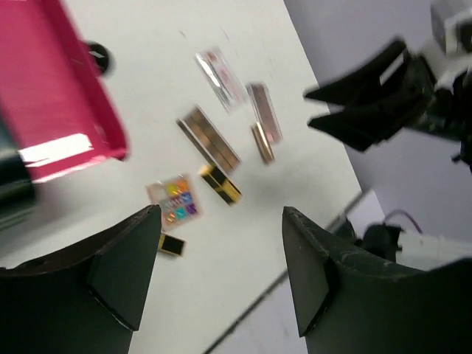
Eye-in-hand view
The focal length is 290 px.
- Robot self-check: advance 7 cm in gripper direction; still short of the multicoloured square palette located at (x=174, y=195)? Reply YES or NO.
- YES
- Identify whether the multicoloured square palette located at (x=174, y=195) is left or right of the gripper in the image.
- Left
